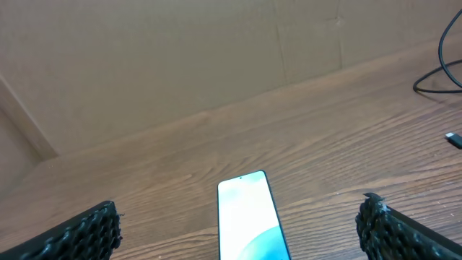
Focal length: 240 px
The sideways and vertical offset from the gripper's axis to the phone near (x=250, y=235) is 2.3 cm to the right and 15.5 cm down.
Measured along the approach axis, the fingertips are short of the phone near (x=250, y=235) by 11.9 cm.
